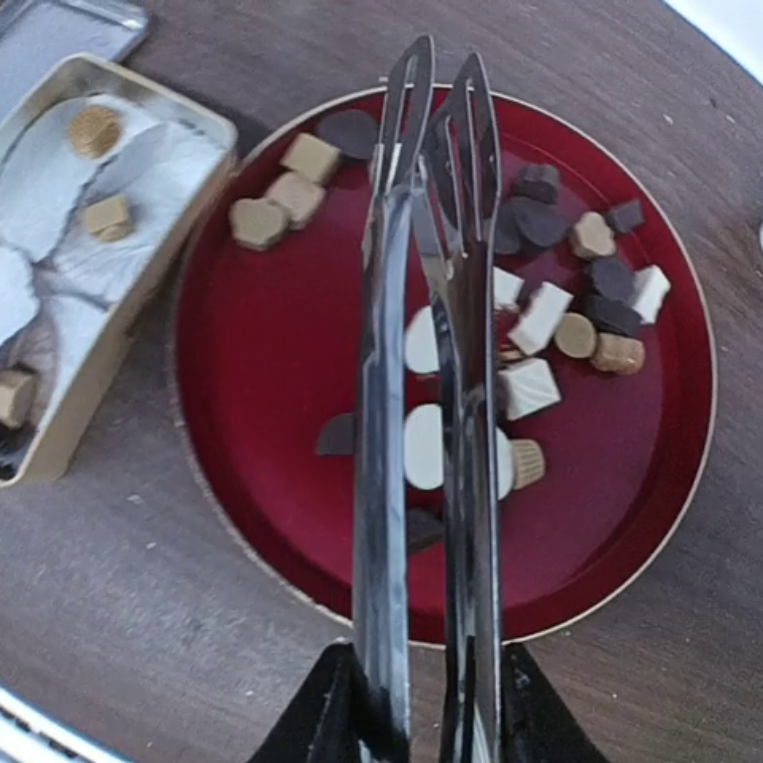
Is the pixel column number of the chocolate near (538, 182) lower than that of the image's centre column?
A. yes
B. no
B

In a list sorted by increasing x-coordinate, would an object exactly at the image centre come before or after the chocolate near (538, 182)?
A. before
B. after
A

